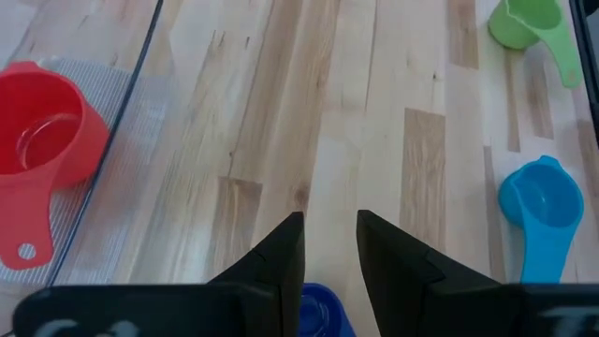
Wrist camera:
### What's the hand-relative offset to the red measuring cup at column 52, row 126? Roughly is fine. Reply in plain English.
233 millimetres to the left, 2 millimetres up and 168 millimetres forward, gripper frame.

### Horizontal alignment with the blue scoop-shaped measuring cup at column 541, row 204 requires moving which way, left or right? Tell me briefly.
Right.

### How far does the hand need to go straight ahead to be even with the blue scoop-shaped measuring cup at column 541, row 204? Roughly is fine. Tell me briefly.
180 millimetres.

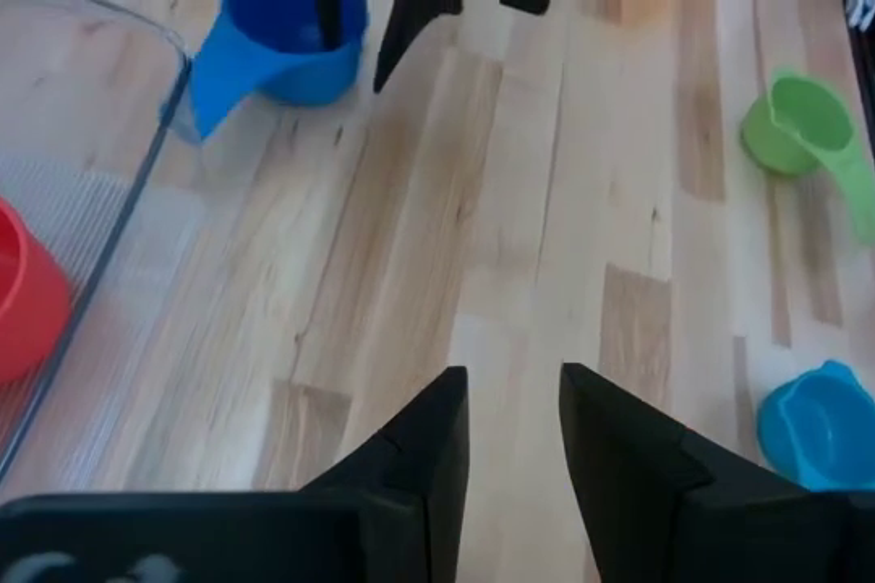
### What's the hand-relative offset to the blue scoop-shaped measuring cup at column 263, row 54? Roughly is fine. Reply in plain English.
121 millimetres to the left, 83 millimetres up and 215 millimetres forward, gripper frame.

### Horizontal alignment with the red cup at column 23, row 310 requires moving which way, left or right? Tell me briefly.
Left.

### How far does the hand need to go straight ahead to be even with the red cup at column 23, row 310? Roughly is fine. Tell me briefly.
100 millimetres.

